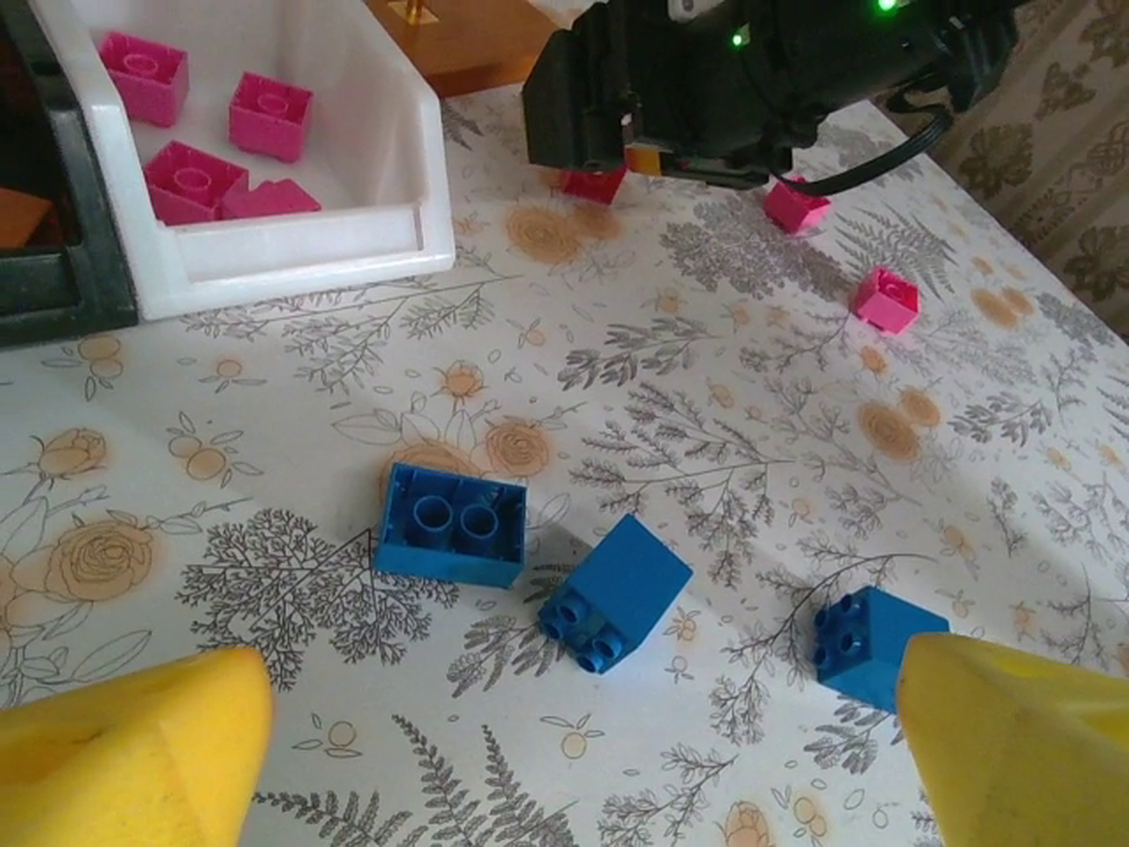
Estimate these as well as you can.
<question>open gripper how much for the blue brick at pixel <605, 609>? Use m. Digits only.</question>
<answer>0.03</answer>
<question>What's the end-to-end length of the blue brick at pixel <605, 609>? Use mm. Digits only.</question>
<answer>49</answer>
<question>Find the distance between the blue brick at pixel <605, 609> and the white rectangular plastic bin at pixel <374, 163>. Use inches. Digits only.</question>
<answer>9</answer>
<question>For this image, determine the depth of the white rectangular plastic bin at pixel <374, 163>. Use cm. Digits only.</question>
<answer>30</answer>
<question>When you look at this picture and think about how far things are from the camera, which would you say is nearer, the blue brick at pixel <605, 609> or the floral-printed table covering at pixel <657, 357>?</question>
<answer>blue brick</answer>
